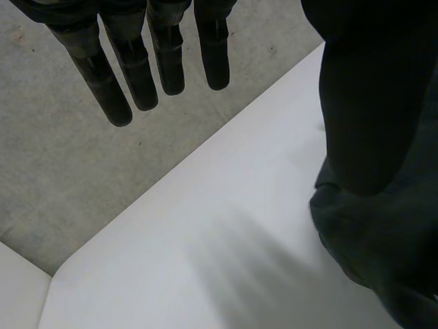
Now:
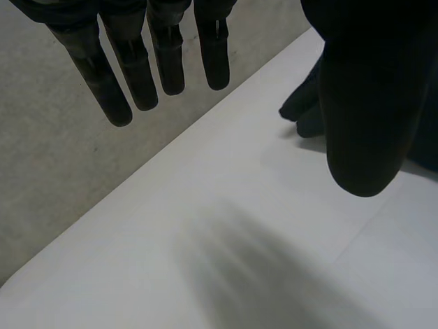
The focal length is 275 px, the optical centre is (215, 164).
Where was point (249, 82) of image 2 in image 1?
[290, 76]
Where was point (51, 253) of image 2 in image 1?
[100, 241]
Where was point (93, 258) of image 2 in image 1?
[145, 248]
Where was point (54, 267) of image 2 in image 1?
[105, 255]
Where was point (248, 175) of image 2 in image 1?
[299, 171]
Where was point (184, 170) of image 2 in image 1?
[229, 165]
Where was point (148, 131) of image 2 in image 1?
[189, 126]
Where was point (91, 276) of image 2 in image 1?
[144, 265]
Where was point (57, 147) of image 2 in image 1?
[105, 141]
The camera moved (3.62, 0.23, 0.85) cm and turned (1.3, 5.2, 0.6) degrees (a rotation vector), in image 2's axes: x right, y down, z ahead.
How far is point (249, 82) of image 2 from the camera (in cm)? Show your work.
Same point in image 1: (290, 76)
Lens distortion: small
With the camera's turn undone = (290, 76) rotated by (-1.3, -5.2, -0.6) degrees = (262, 84)
Parallax in x = 262 - 249 = 13 px
Pixels from centre = 262 - 215 = 47 px
Depth = (focal length * move right - pixels from centre * move ahead) / parallax = (275 * 3.62 - 47 * 0.85) / 13 = (995.5 - 39.95) / 13 = 955.55 / 13 = 73.5 cm
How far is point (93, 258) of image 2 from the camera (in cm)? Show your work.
Same point in image 1: (145, 248)
Lens distortion: small
With the camera's turn undone = (145, 248) rotated by (-1.3, -5.2, -0.6) degrees = (118, 258)
Parallax in x = 118 - 93 = 25 px
Pixels from centre = 118 - 215 = -97 px
Depth = (focal length * move right - pixels from centre * move ahead) / parallax = (275 * 3.62 - (-97) * 0.85) / 25 = (995.5 - (-82.45)) / 25 = 1077.95 / 25 = 43.1 cm
